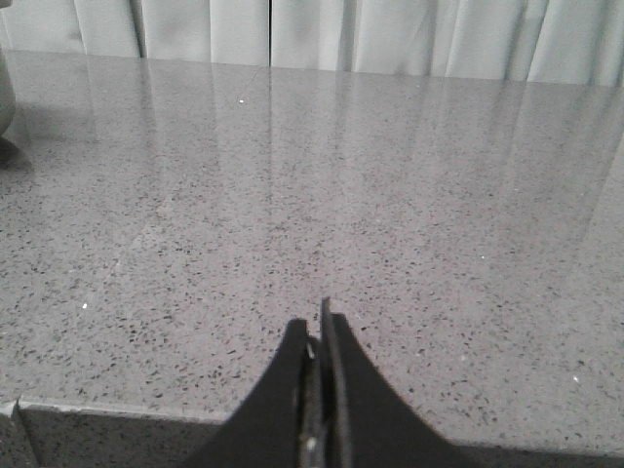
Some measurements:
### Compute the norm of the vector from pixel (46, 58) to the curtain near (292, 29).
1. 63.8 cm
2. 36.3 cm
2

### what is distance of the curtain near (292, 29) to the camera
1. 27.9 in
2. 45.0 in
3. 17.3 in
1

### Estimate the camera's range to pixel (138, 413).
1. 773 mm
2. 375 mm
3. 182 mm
3

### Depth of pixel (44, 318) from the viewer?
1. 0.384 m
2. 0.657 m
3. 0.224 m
3

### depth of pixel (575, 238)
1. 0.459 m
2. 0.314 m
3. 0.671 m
2

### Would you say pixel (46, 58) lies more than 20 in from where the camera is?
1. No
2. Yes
2

